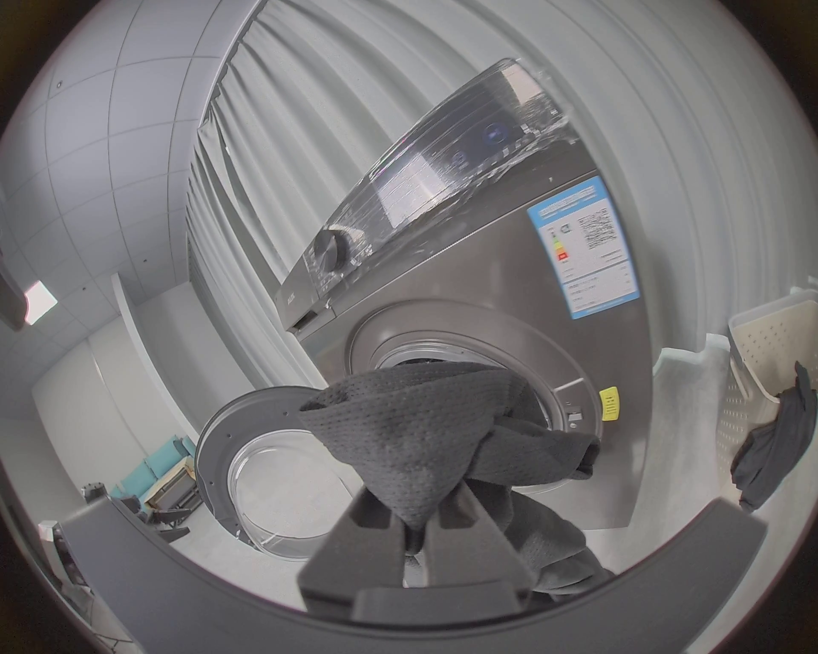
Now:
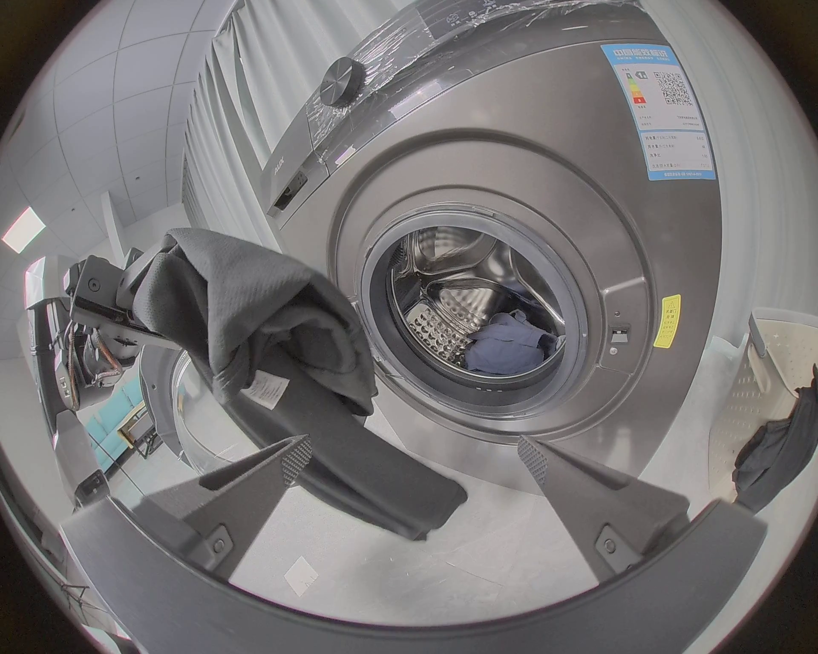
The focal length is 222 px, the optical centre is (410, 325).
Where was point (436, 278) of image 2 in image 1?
hidden
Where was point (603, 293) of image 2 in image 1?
[554, 391]
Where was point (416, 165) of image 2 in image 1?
[399, 316]
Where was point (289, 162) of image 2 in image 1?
[299, 299]
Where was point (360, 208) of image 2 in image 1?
[364, 339]
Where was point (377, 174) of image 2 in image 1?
[371, 319]
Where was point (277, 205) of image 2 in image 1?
[296, 326]
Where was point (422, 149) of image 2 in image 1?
[401, 306]
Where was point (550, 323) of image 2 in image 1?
hidden
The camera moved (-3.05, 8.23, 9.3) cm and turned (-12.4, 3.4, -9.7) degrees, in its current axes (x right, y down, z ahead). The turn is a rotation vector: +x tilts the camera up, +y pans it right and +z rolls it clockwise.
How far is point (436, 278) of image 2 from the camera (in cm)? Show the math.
Match in image 1: hidden, so can't triangulate
Depth ≈ 62.0 cm
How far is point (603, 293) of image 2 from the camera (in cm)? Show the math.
Match in image 1: (554, 391)
Lens distortion: too large to triangulate
Depth ≈ 16.1 cm
